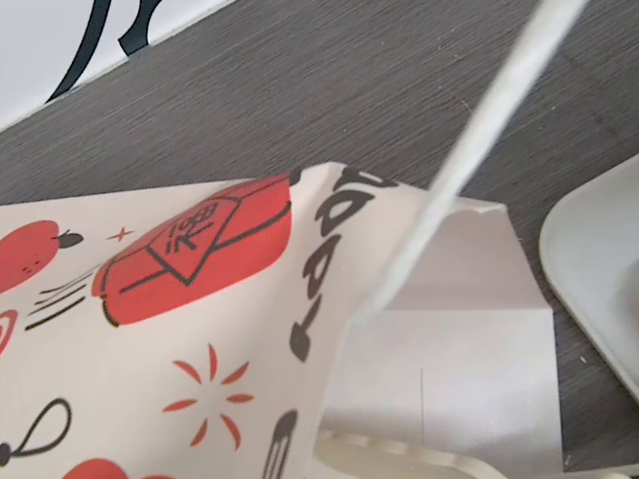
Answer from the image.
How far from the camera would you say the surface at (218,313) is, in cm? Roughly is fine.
I'd say 13 cm.
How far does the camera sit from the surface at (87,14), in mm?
That's 449 mm.
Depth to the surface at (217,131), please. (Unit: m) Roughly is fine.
0.40 m, roughly.
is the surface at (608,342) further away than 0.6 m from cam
no
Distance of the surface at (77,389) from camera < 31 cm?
yes
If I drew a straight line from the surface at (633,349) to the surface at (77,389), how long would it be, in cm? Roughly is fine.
Just about 24 cm.
